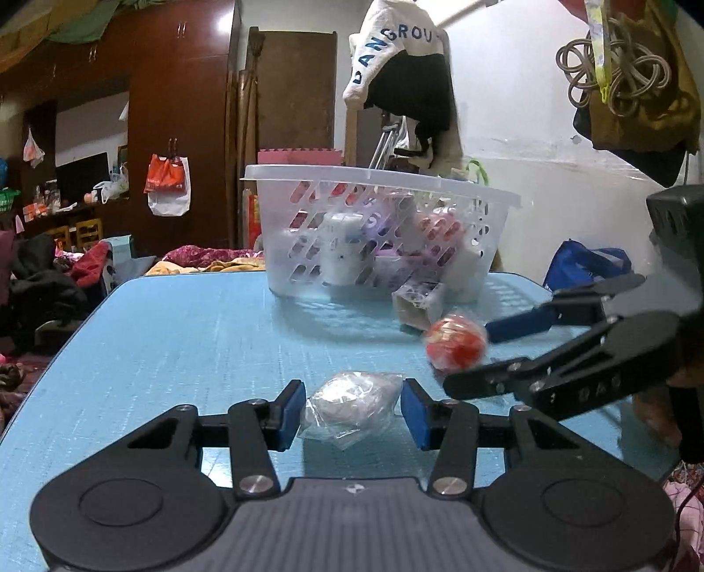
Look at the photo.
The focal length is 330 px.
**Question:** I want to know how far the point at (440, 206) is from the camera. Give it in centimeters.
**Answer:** 29 cm.

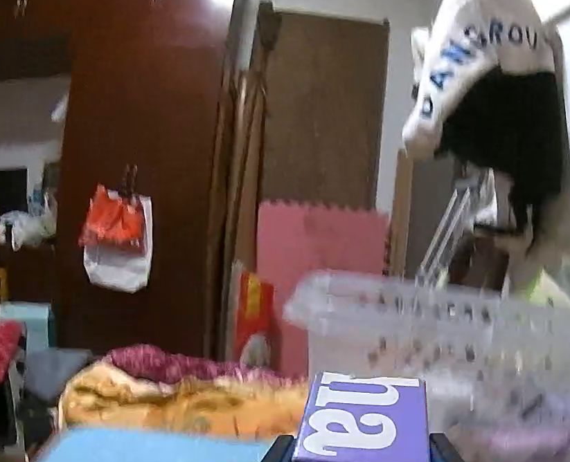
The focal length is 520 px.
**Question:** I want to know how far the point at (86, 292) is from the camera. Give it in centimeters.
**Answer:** 237 cm.

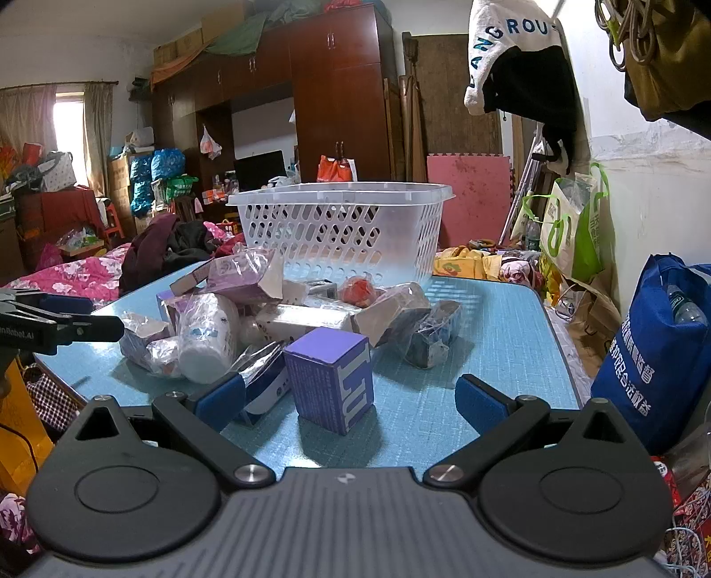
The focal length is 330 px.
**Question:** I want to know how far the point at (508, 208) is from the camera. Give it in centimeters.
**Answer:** 251 cm.

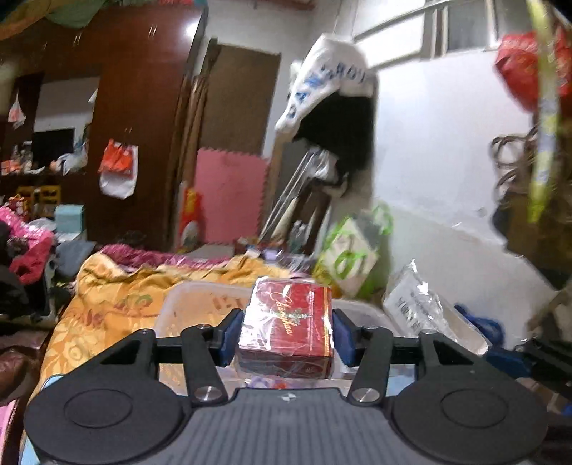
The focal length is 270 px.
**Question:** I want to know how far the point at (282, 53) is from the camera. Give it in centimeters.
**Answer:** 224 cm.

